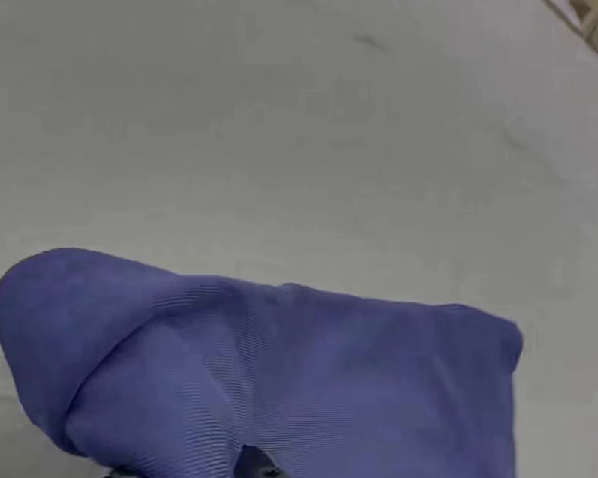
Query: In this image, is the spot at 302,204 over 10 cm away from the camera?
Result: yep
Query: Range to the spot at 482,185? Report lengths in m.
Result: Roughly 0.338 m from the viewpoint.
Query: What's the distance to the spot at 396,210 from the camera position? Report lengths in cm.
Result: 27.3 cm, roughly.
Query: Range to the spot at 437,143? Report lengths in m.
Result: Roughly 0.326 m.
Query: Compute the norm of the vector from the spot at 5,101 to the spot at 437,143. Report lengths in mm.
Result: It comes to 297 mm.
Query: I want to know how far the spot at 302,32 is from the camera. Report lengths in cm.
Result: It's roughly 30.2 cm from the lens.
